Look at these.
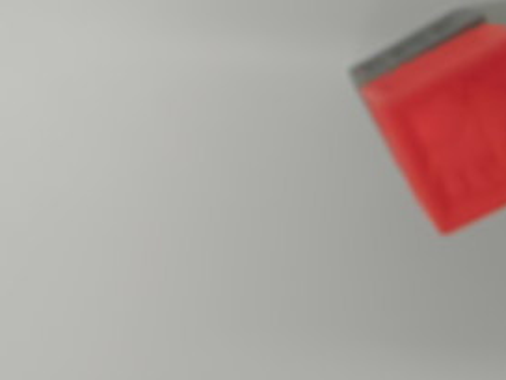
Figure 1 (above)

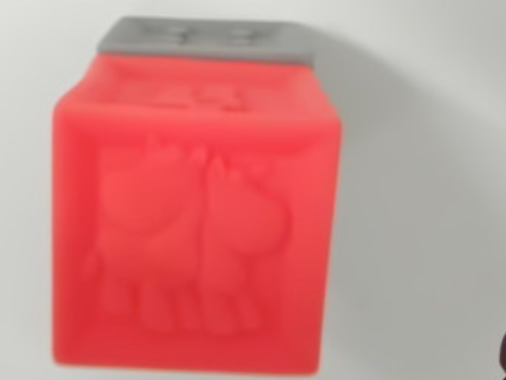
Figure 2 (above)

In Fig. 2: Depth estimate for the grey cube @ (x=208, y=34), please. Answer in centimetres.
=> Its depth is about 22.2 centimeters.
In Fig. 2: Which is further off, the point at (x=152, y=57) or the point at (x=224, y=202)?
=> I'd go with the point at (x=152, y=57).
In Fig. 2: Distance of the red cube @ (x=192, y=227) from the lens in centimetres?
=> Its depth is about 14.7 centimeters.
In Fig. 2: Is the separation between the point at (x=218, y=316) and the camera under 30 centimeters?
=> Yes.
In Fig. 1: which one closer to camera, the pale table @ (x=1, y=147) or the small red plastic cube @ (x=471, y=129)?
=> The nearer one is the small red plastic cube.
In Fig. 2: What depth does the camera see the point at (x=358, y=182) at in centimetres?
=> Maybe 25.6 centimeters.
